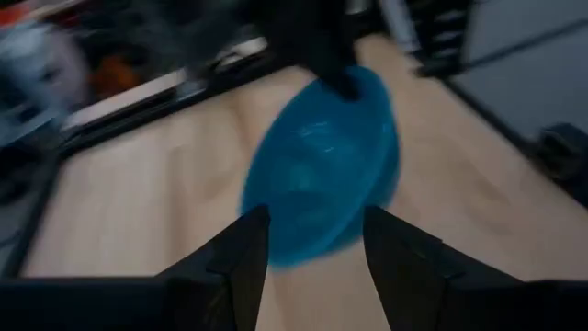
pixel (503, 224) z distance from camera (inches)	12.6
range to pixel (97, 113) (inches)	28.4
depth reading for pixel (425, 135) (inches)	16.9
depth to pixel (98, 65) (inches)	106.1
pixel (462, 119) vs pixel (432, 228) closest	pixel (432, 228)
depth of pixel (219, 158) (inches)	20.3
